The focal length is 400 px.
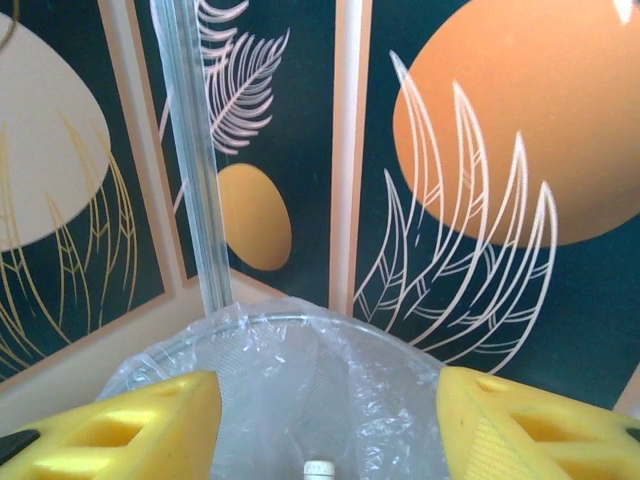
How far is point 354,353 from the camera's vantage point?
12.58 inches

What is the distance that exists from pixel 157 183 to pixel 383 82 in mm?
359

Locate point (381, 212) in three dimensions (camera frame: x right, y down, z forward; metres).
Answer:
(0.072, -0.037, 0.464)

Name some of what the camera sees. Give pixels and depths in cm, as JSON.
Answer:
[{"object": "bin", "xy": [290, 360], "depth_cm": 34.3}]

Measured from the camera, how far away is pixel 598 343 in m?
0.375

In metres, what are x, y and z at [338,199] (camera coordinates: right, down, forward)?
(0.023, -0.056, 0.495)

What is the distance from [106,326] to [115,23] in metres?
0.407

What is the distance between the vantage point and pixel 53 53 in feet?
1.400

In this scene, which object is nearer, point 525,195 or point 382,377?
point 382,377

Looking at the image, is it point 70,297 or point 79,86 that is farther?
point 70,297

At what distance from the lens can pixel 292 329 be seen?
339 millimetres

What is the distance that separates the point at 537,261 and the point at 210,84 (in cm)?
46.5

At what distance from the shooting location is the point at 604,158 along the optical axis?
1.030 ft

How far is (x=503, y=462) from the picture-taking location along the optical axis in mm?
62

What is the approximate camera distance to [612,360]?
37.4 centimetres

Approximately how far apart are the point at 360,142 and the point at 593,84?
21.8 centimetres

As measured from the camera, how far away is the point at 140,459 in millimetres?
57

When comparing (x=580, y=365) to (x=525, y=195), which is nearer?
(x=525, y=195)
